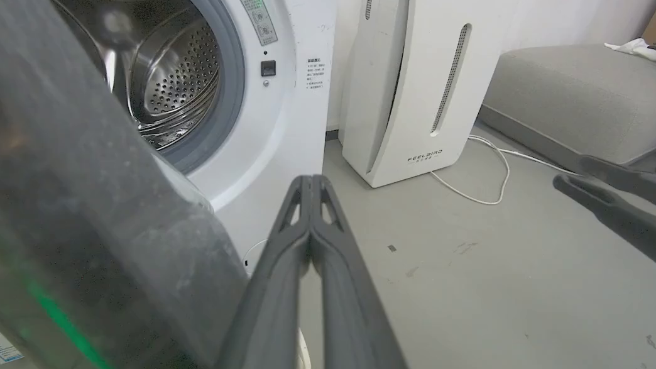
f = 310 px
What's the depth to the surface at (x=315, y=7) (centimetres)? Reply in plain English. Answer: The surface at (x=315, y=7) sits about 38.9 cm away.
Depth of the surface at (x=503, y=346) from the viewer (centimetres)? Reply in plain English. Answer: The surface at (x=503, y=346) sits about 63.3 cm away.
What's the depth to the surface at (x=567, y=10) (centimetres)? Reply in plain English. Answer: 142.6 cm from the camera.
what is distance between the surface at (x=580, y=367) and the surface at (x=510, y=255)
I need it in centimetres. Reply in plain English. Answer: Close to 27.9 cm.
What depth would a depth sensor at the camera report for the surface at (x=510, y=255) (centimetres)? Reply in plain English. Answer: Somewhere near 82.6 cm.
